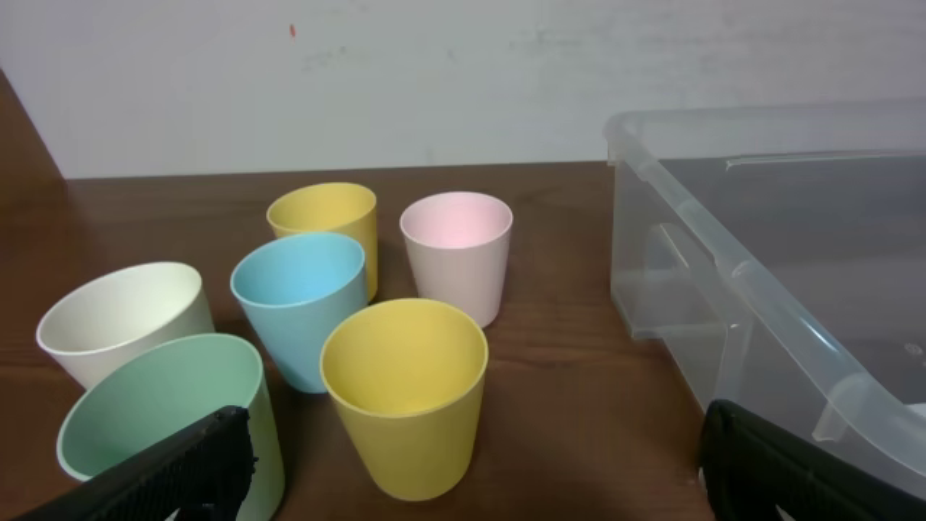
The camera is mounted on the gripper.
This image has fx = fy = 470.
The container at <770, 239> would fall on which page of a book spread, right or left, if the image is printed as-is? right
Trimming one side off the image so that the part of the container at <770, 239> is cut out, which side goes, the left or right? right
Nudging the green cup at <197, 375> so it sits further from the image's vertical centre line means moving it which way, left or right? left
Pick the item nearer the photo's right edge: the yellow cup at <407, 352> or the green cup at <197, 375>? the yellow cup
